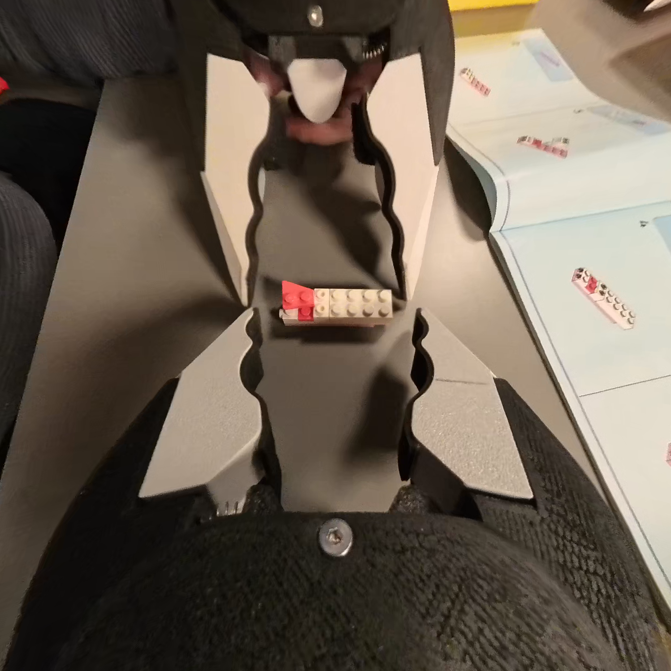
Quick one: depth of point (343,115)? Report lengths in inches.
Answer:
6.5
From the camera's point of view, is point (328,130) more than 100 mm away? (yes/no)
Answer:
yes
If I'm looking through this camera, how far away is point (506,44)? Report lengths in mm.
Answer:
240
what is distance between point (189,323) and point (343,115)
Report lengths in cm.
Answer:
14.5
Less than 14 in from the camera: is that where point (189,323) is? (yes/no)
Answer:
yes
